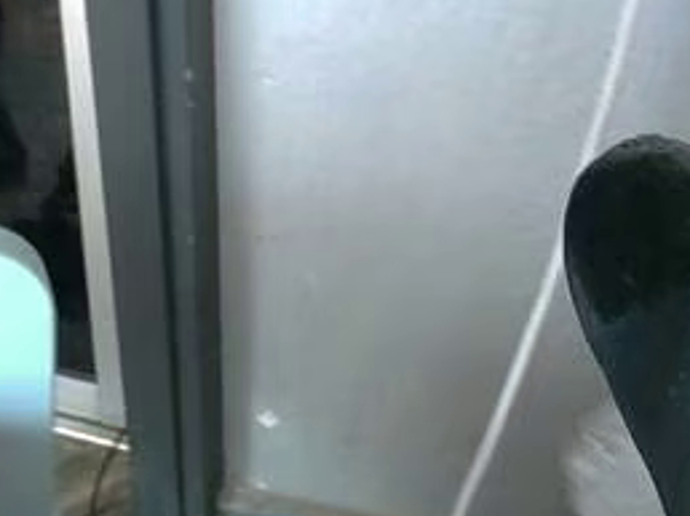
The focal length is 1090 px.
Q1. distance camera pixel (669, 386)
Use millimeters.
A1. 92 millimeters

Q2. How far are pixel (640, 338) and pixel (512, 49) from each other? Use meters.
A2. 0.662 meters

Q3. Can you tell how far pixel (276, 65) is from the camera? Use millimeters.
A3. 781 millimeters

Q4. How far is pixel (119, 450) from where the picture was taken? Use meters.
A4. 1.129 meters

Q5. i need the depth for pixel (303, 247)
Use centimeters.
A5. 86.7 centimeters

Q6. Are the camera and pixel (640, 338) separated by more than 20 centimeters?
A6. No

